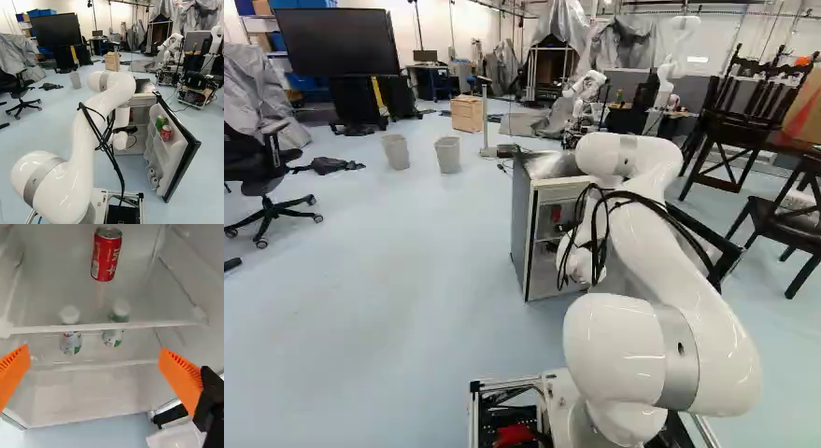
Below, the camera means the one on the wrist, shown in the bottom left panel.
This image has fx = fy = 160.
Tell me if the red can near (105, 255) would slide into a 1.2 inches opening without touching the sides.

No.

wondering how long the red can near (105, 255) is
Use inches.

4.4 inches.

